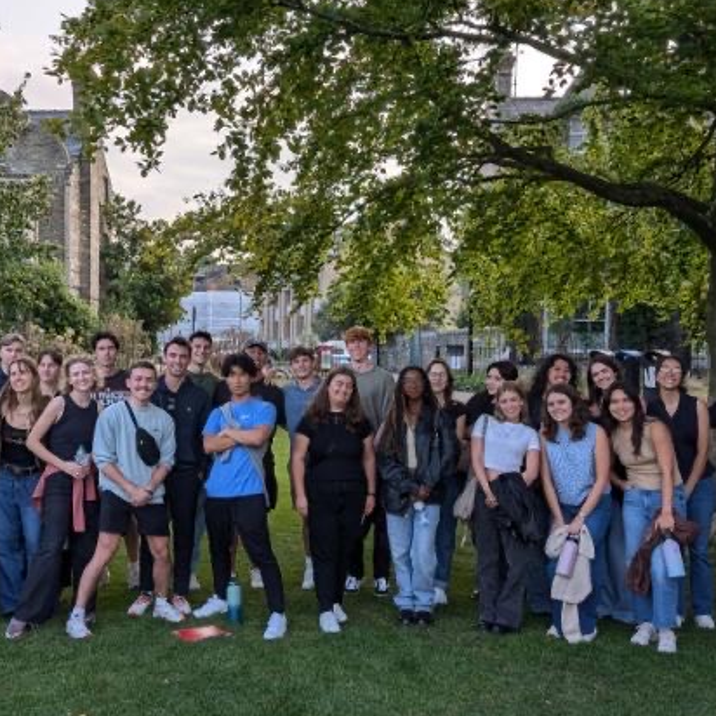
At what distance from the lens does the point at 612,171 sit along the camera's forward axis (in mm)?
14411

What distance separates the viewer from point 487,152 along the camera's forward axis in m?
11.0

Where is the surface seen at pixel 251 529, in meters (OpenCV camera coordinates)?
(-0.77, 1.23, 7.26)

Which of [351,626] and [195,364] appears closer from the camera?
[351,626]

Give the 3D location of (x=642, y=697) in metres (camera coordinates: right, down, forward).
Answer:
(1.67, 2.00, 6.05)

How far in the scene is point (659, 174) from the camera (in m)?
14.2

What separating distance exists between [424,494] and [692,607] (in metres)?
2.43

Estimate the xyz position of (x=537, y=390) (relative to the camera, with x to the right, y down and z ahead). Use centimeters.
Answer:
(145, 26, 838)

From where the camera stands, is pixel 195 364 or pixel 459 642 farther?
pixel 195 364

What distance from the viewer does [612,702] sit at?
5.95 m

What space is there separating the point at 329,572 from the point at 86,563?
1.81 m

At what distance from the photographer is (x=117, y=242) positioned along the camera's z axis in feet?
197

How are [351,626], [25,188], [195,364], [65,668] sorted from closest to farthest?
[65,668] < [351,626] < [195,364] < [25,188]

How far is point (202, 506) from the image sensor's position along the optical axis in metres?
8.44

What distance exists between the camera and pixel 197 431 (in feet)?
26.6

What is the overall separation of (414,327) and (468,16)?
67.3 ft

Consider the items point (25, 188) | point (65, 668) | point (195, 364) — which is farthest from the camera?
point (25, 188)

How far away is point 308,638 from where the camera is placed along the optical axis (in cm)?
708

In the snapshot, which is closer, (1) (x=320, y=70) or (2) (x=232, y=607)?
(2) (x=232, y=607)

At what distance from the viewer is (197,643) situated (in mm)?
6865

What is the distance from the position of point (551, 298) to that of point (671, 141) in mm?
2809

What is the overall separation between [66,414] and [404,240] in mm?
5268

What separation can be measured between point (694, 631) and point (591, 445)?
5.32ft
